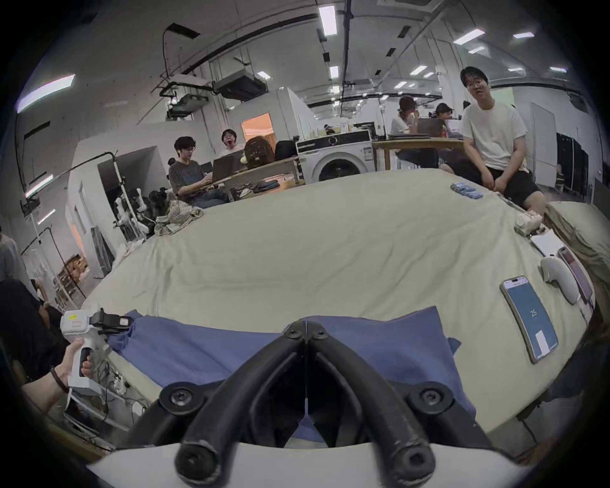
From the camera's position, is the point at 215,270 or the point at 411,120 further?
the point at 411,120

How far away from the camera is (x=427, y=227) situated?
14.21 inches

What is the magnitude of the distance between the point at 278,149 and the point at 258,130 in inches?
206.57

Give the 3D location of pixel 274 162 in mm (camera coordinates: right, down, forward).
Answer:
(-243, -663, 1359)

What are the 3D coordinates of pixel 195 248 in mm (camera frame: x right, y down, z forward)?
(-396, 17, 580)

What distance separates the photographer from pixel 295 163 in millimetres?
1404

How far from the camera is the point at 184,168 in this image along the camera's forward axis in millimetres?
1568

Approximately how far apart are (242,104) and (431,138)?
637.3 cm

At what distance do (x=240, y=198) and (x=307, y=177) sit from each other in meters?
0.973

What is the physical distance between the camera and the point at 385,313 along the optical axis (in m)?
0.220

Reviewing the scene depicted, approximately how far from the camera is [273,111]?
500.4 cm

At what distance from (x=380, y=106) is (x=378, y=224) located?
8270mm

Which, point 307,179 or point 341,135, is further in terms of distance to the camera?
point 307,179

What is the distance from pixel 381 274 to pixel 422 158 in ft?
7.309

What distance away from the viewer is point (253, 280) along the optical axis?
0.354 metres

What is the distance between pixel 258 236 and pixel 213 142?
6425 millimetres

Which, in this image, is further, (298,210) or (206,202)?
(206,202)

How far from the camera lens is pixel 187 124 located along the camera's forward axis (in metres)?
4.267

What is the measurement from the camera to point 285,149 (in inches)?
55.07

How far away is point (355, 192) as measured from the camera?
0.698 meters

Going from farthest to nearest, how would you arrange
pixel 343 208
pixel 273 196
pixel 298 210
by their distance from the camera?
pixel 273 196 → pixel 298 210 → pixel 343 208

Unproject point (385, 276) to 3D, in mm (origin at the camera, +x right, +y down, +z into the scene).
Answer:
(133, 54, 278)

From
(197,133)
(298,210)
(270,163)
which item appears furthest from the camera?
(197,133)
